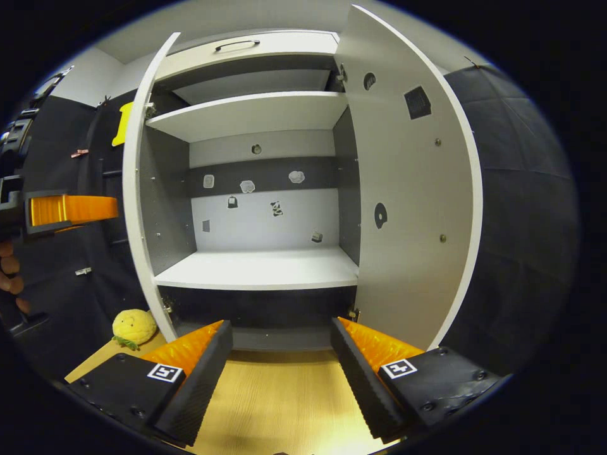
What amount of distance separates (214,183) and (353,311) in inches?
22.80

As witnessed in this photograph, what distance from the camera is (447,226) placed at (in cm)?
14.3

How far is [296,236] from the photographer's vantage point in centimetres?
64.1

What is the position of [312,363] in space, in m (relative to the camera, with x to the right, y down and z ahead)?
(0.040, 0.420, 0.434)

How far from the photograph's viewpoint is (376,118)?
0.245 m

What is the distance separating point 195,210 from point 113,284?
0.708 meters

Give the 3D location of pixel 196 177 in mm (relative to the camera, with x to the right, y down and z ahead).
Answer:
(-351, -194, 585)

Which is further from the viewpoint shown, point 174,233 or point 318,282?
point 174,233

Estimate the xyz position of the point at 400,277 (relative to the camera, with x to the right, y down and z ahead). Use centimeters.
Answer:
(12.5, 7.0, 22.9)

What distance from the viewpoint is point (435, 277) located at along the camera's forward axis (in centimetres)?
15.8

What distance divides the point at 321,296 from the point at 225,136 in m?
0.693

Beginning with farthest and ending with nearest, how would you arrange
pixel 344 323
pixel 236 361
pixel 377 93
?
pixel 236 361
pixel 377 93
pixel 344 323

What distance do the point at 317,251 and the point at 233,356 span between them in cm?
43.8

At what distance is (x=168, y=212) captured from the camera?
18.10 inches

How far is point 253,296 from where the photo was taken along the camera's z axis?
0.644 meters

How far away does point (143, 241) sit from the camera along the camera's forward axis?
33.3cm

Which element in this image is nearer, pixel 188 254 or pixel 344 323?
pixel 344 323

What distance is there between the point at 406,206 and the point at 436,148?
0.091m

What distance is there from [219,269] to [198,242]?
23.2 centimetres

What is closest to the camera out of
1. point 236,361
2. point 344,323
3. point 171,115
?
point 344,323

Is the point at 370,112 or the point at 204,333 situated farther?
the point at 370,112

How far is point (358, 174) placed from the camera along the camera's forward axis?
42.0cm

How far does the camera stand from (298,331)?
0.463 m
